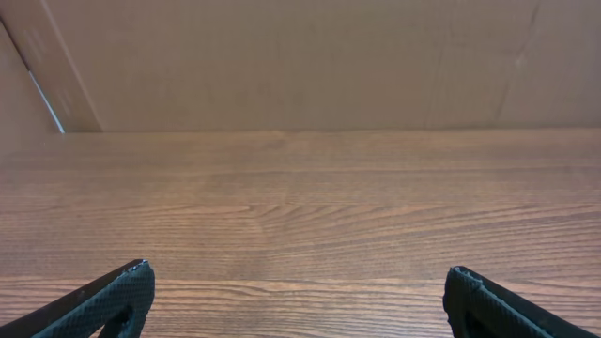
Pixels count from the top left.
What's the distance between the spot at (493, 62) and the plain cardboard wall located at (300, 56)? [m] Around 0.347 m, point to point.
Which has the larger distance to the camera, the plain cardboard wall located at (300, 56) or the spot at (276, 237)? My answer is the plain cardboard wall located at (300, 56).
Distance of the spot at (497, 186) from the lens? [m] 0.433 m, roughly.
